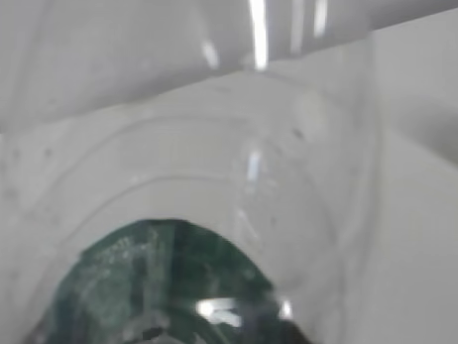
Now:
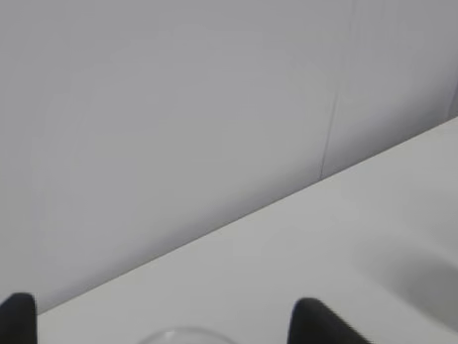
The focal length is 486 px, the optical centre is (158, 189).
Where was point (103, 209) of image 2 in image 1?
[92, 8]
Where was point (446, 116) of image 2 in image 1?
out of view
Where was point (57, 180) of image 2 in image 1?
out of view
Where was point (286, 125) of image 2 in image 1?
out of view
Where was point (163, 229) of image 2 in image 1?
[160, 59]
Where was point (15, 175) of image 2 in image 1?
out of view
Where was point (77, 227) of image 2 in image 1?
[59, 26]
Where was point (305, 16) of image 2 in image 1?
out of view
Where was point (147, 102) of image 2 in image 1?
out of view
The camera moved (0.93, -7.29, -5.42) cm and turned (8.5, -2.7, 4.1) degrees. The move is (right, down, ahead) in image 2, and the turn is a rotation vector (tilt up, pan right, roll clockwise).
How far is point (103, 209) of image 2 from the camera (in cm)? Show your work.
In image 1: (92, 8)
Lens distortion: small
Without the rotation = (92, 8) rotated by (-8.5, 2.7, -4.1) degrees = (108, 91)
Shift in y = 91 - 209 = -118 px
Pixels from centre = 91 - 189 = -98 px
Depth = (focal length · move down - pixels from centre · move ahead) / shift = (486 · (-7.29) - (-98) · (-5.42)) / (-118) = (-3542.94 - 531.16) / (-118) = -4074.1 / (-118) = 34.5 cm
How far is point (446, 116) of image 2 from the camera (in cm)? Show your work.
In image 1: out of view, so can't triangulate
Estimated depth ≈ 66.7 cm
